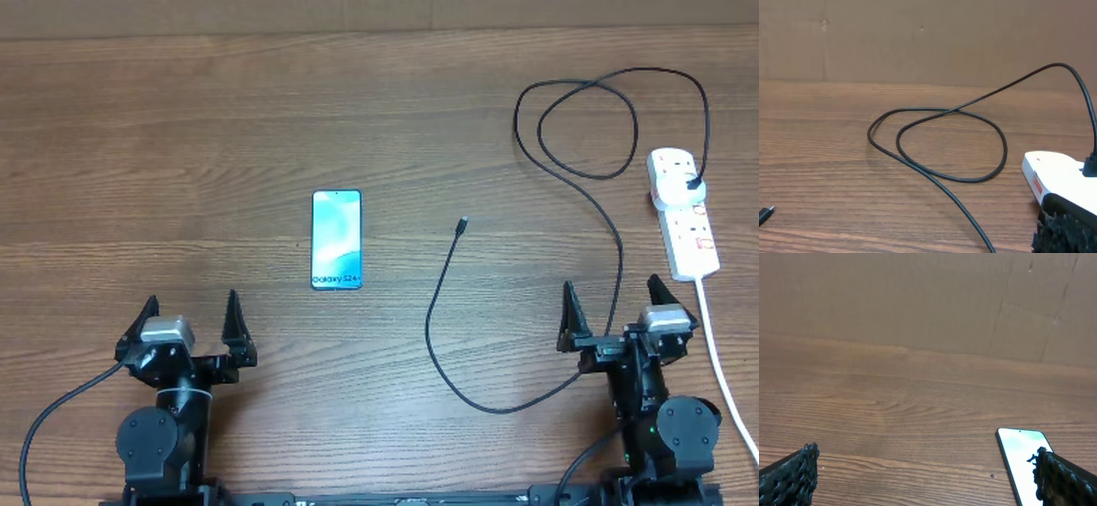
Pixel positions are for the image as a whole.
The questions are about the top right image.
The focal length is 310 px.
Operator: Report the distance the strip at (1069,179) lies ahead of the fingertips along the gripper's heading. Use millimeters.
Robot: That'd be 167 millimeters.
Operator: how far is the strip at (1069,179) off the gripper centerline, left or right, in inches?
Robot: Estimate: 6.8 inches to the right.
